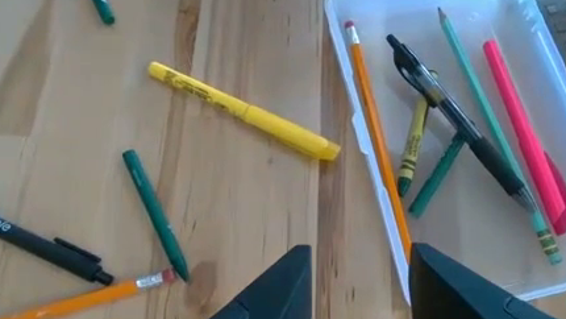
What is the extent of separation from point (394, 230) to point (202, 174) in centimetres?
12.0

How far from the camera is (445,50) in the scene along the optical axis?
11.76 inches

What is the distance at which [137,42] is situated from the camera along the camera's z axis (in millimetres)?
305

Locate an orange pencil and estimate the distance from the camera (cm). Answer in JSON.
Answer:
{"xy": [375, 133], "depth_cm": 27.2}

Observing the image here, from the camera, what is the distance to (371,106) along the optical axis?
27.8cm

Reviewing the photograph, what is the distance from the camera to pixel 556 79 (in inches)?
10.13

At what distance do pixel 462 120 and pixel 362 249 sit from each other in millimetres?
101

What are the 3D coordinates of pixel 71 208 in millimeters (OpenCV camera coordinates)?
(-124, 30, 261)

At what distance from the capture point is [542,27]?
10.28 inches

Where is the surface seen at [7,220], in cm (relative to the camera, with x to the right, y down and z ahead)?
(-15.9, 3.6, 25.9)

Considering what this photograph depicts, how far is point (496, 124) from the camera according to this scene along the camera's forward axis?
26.7 centimetres

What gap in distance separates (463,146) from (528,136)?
0.131ft

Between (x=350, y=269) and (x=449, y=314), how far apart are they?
0.17m

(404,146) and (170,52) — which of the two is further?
(170,52)

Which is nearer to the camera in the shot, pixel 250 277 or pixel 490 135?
pixel 250 277

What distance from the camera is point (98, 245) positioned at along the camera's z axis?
0.25 meters

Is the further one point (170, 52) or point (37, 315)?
point (170, 52)

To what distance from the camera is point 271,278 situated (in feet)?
0.27
